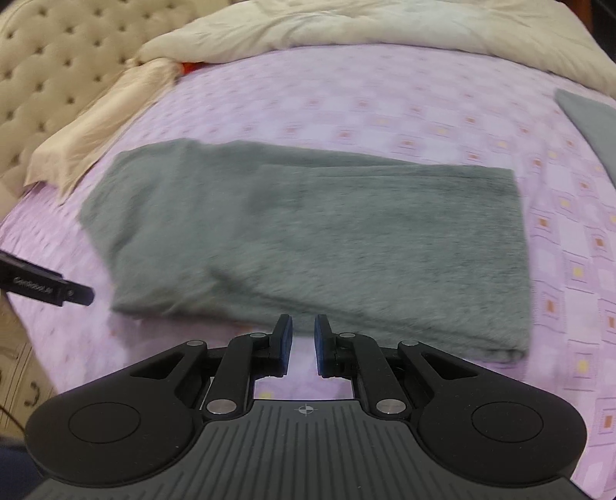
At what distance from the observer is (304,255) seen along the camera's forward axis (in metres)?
0.24

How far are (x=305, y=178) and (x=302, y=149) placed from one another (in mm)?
55

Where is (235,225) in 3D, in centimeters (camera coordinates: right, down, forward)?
(-6.7, -3.2, 27.8)

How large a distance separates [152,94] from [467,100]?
84.4 cm

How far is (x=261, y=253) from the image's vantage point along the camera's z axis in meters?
0.25

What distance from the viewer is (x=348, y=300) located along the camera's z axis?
0.21 metres

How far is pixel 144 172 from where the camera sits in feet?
1.25

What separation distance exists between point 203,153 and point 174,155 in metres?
0.06

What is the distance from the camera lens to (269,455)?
0.04 meters

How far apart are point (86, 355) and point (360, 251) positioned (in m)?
0.32

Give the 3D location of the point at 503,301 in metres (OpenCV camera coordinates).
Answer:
(0.148, 0.032, 0.171)

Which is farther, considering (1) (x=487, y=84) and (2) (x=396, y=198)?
(1) (x=487, y=84)

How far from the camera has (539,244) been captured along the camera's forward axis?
0.18 meters

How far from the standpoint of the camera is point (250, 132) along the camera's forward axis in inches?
15.38

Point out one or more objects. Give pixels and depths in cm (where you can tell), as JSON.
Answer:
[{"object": "cream duvet", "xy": [385, 30], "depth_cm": 49.1}, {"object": "tufted headboard", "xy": [50, 77]}]

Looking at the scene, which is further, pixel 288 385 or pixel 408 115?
pixel 408 115

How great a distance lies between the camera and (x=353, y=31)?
531 mm

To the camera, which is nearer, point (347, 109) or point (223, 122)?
point (347, 109)
